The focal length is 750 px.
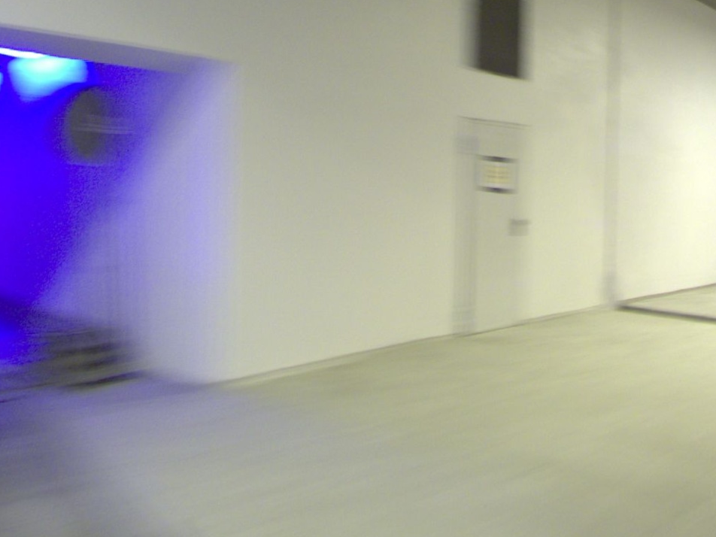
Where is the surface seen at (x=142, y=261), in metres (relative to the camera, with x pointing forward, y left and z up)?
(5.99, 1.75, 0.06)

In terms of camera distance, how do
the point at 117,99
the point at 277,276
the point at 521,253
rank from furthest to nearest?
1. the point at 521,253
2. the point at 117,99
3. the point at 277,276

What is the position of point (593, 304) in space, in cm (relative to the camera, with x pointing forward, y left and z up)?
(920, -282, -40)

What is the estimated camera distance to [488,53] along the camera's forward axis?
7400mm

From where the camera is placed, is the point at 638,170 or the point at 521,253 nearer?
the point at 521,253

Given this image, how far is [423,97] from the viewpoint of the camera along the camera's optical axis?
22.0 ft

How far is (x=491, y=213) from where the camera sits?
753 centimetres

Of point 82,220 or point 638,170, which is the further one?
point 638,170

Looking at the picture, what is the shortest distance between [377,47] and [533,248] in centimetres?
306

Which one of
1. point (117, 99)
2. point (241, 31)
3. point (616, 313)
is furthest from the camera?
point (616, 313)

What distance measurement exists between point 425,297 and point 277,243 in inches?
72.0

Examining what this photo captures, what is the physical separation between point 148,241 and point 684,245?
825 cm

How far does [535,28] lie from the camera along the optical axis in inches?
311

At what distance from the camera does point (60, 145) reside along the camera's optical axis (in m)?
5.31

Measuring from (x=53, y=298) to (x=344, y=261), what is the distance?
118 inches

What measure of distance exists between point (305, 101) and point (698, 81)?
25.4ft

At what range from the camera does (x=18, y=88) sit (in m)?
7.54

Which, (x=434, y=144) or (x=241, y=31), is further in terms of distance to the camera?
(x=434, y=144)

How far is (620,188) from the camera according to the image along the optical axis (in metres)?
9.57

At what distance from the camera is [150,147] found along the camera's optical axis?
19.1 feet

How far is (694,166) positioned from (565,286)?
13.1 feet

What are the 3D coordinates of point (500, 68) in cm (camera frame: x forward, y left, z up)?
(745, -143, 193)

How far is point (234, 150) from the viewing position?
207 inches
